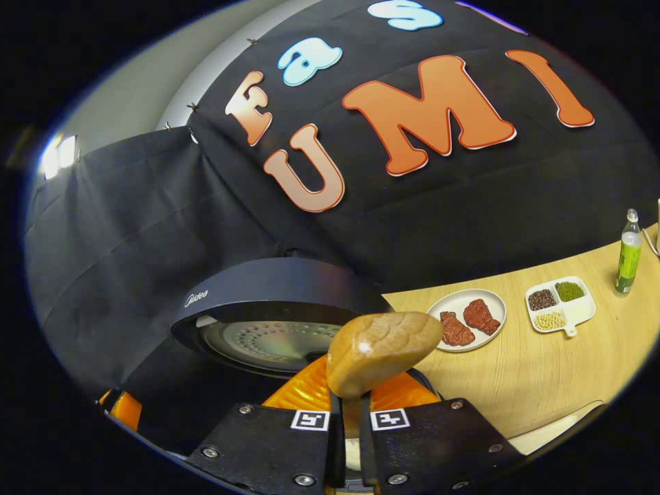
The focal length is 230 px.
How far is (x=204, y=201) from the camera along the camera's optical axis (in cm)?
88.7

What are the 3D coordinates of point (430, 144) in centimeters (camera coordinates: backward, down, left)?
(-44.5, -28.9, -24.0)

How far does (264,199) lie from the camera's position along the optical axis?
873 millimetres

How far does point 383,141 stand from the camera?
1.649 feet

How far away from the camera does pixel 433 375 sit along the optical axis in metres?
0.340

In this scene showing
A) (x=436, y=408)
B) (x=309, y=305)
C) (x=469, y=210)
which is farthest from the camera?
(x=469, y=210)

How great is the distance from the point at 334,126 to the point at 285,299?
0.612 m

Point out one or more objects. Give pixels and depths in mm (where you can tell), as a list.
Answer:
- spoon (383,351): 67 mm
- wooden table (544,378)
- cooker (276,309): 104 mm
- green bottle (627,254)

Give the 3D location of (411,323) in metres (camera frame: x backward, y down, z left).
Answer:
(-0.075, 0.033, -0.030)

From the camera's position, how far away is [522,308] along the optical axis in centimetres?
33.9

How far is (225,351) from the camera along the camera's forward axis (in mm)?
195

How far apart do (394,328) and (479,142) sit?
1.780ft

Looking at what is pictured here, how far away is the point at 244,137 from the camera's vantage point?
0.748 m

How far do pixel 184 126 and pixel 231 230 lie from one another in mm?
788

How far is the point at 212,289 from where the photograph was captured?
117 millimetres

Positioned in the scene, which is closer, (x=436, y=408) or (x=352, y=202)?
(x=436, y=408)

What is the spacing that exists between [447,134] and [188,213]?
1.008 metres

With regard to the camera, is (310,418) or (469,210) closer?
(310,418)
